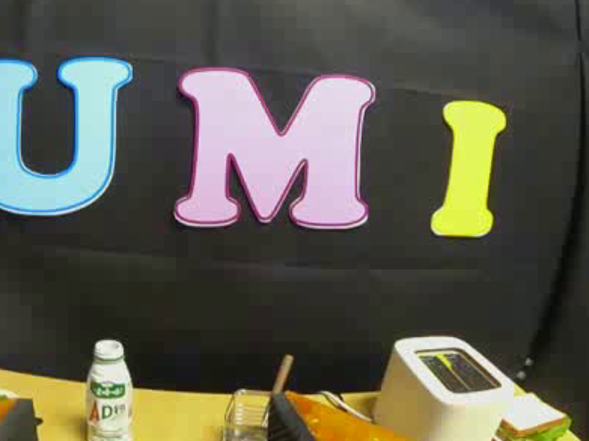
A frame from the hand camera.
<question>The spot at (354, 282): how much farther than the spot at (220, 20) (metres)? No need to be exact. Leave out the unit.</question>
<answer>0.13</answer>
<question>The spot at (460, 200): how much farther than the spot at (158, 20) (metres)? No need to be exact. Leave out the unit.</question>
<answer>0.17</answer>
<question>The spot at (363, 212): how much farther than the small white bottle @ (107, 396) (metres)? No need to be exact. Leave out the unit.</question>
<answer>0.33</answer>
